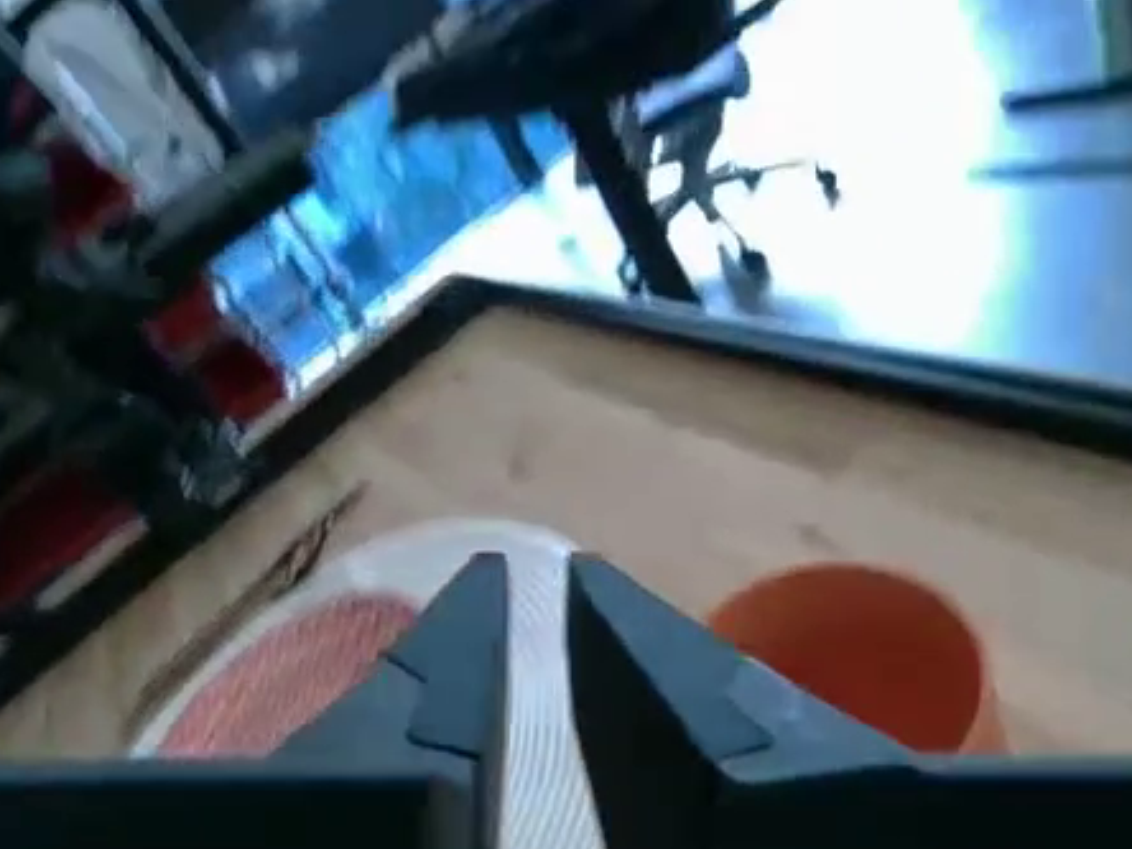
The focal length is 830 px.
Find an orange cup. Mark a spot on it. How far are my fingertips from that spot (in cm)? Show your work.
Where the fingertips would meet: pixel (551, 594), depth: about 10.9 cm
Orange cup: pixel (845, 625), depth: about 23.4 cm
Ahead = object depth - fingertip depth = 23.4 - 10.9 = 12.5 cm
Right of the fingertips: about 9.6 cm
Down from the fingertips: about 3.0 cm
Straight-line distance = sqrt(ahead^2 + right^2 + down^2) = sqrt(12.5^2 + 9.6^2 + 3.0^2) = 16.0 cm
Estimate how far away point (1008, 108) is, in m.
2.17
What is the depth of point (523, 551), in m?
0.49
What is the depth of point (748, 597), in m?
0.24
